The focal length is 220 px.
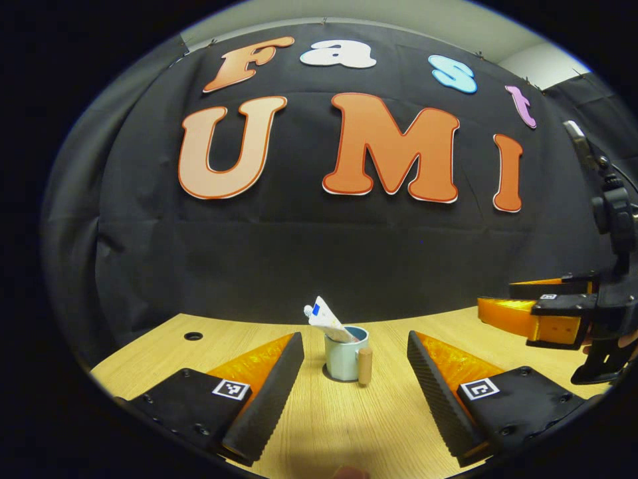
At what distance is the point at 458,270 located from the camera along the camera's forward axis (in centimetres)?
53.8

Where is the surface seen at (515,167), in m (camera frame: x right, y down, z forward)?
(0.644, -0.292, 0.445)

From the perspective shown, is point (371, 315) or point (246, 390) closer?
point (246, 390)

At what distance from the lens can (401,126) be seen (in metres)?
0.45

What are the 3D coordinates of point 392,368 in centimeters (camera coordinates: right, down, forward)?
(14.1, 30.8, 34.9)

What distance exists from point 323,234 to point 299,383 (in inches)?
15.01

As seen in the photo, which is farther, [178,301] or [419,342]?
[178,301]

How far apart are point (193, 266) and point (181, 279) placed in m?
0.08

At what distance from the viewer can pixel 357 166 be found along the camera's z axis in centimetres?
47.4

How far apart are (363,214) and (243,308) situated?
440 mm

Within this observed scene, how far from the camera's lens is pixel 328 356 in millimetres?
330

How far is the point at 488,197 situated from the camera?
48.1cm

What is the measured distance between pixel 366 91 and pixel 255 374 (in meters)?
0.66

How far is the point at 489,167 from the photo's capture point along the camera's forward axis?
1.506 feet

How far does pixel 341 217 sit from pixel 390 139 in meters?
0.26

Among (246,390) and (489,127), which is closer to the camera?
(246,390)

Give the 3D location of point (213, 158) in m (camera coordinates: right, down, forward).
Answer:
(-0.285, -0.236, 0.472)

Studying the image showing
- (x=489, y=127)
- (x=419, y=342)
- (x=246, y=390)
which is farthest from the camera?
(x=489, y=127)

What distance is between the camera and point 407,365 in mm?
350

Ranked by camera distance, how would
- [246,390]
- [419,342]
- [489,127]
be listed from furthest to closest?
[489,127] > [419,342] > [246,390]

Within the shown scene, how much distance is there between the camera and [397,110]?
1.455 feet

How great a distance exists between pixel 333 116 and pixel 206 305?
0.69 meters

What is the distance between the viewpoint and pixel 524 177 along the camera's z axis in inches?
17.65
